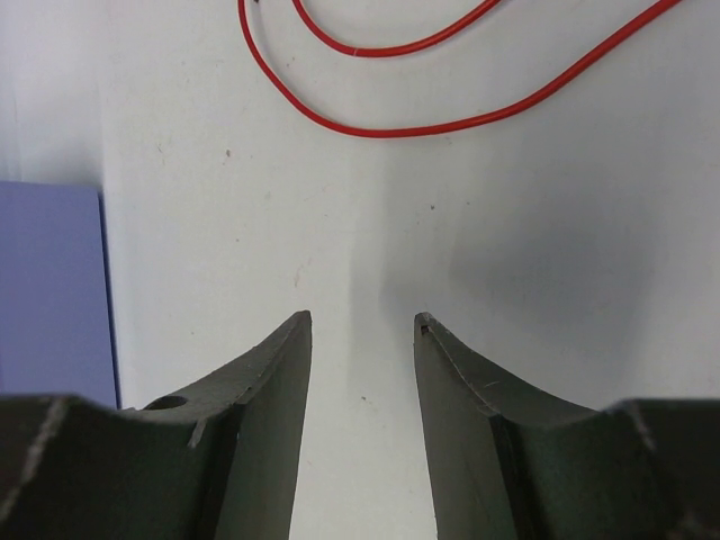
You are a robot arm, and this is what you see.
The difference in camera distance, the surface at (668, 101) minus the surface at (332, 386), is -8 centimetres.
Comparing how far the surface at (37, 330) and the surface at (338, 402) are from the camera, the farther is the surface at (37, 330).
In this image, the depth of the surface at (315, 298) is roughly 21 centimetres.
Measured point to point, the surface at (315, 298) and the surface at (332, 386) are 4 centimetres apart.
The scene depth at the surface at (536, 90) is 14 centimetres.
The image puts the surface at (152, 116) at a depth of 28 centimetres.
